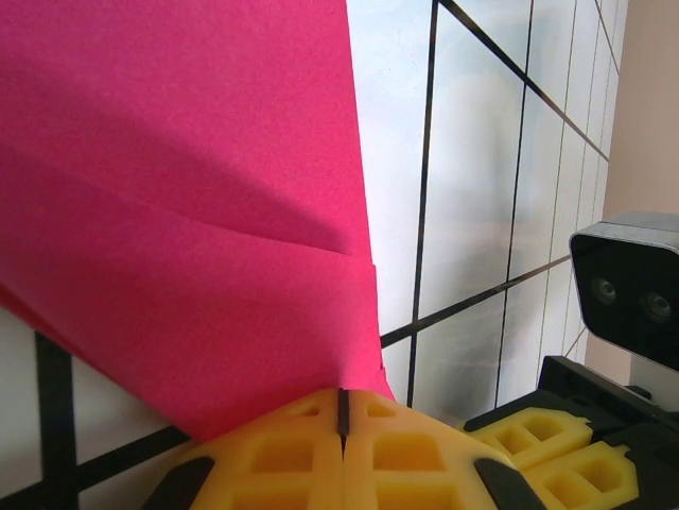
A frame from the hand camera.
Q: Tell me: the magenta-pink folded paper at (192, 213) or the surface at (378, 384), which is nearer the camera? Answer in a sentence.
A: The magenta-pink folded paper at (192, 213) is closer.
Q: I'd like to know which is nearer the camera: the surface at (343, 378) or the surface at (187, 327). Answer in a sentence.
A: It looks like the surface at (187, 327) is nearer.
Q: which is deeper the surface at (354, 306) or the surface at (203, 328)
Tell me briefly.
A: The surface at (354, 306).
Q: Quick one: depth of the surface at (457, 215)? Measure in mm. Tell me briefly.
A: About 151 mm from the camera.
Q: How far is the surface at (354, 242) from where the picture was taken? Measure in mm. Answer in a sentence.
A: The depth is 97 mm.
